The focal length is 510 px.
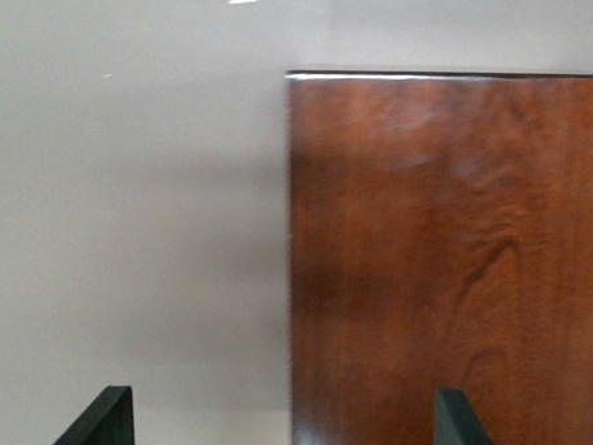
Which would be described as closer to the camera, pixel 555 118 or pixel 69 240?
pixel 555 118

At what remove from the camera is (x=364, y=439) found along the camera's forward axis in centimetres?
41.3

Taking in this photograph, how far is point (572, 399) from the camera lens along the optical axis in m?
0.395

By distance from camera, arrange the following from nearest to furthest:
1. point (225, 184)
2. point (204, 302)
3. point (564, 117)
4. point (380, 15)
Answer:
1. point (564, 117)
2. point (380, 15)
3. point (225, 184)
4. point (204, 302)

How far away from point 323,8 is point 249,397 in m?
0.465

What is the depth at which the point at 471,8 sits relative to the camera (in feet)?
1.636

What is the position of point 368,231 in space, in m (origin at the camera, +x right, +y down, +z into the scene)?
(0.051, 0.006, 0.358)

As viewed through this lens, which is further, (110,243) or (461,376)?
(110,243)

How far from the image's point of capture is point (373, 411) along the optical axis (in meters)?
0.404

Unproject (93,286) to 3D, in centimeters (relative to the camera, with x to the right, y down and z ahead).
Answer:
(-23.7, 7.5, 61.0)

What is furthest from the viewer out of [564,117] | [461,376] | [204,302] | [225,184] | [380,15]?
[204,302]

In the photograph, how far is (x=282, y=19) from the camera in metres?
0.510

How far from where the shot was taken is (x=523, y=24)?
501mm

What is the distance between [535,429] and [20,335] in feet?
1.880

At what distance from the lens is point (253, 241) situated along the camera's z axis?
58.5 centimetres

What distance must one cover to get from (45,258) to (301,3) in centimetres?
40.4

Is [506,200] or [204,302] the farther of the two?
[204,302]

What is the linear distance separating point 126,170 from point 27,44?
0.159m

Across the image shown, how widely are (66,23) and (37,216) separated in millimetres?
214

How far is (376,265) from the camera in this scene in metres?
0.365

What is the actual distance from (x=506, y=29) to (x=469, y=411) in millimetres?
478

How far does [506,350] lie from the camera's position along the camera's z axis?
38.3cm

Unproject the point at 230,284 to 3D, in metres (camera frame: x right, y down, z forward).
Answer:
(-0.075, 0.071, 0.602)
